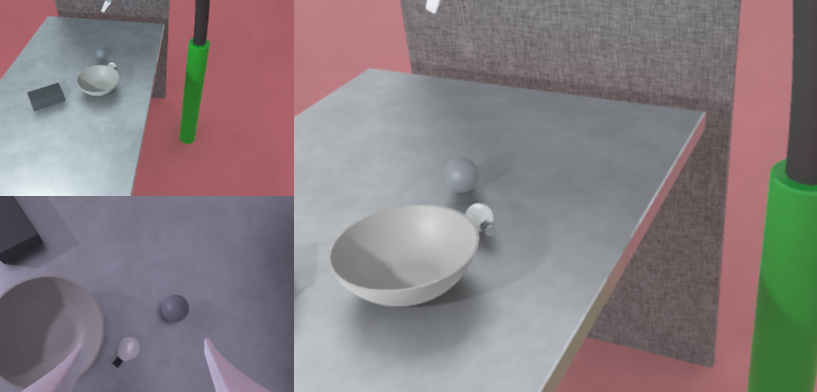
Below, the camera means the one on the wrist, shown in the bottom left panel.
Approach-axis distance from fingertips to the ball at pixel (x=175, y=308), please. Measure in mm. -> Roughly 240 mm.
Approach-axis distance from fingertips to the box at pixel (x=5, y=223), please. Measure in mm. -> Roughly 267 mm.
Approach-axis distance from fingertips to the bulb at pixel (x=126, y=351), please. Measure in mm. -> Roughly 210 mm.
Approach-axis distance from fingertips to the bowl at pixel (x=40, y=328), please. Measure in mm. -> Roughly 231 mm.
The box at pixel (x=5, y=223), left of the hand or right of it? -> Left.
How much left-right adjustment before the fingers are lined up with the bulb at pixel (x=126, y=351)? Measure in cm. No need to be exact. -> 4 cm to the left.
